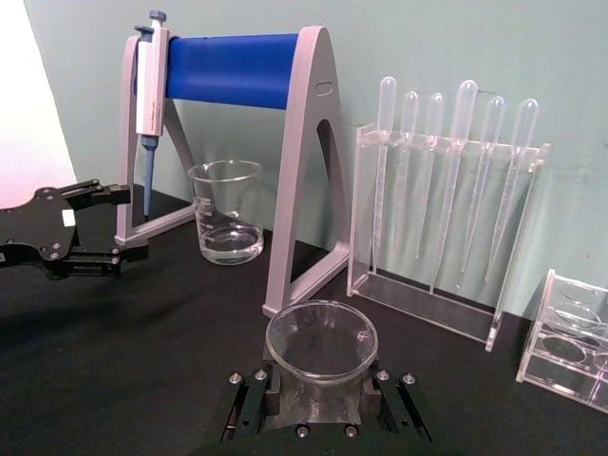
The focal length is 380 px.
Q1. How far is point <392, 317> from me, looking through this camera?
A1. approximately 38.9 cm

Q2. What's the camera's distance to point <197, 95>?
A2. approximately 41.7 cm

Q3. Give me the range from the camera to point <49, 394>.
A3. approximately 30.5 cm

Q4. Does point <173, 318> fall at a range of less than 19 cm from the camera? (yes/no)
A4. no

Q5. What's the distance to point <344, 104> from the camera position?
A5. approximately 43.1 cm

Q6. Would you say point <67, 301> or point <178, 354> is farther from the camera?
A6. point <67, 301>

